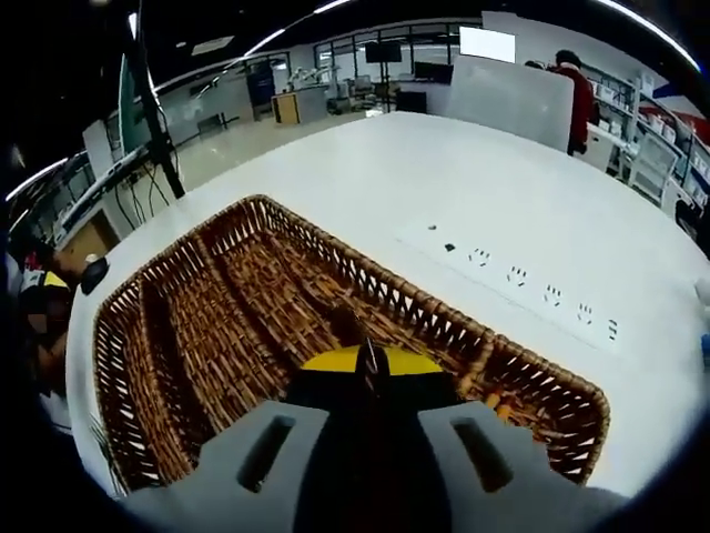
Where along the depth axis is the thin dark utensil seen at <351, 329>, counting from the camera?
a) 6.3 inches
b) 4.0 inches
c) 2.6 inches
a)
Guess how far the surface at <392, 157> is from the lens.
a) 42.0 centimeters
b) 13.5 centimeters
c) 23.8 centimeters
a)
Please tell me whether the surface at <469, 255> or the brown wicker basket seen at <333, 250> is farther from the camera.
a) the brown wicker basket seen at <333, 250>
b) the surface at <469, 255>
b)
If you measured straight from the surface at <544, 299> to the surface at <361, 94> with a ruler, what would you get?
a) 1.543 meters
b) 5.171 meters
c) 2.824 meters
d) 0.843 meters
b)
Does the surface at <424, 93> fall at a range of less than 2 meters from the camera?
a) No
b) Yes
a)
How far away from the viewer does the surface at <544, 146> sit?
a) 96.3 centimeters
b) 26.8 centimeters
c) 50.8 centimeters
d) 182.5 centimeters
c)
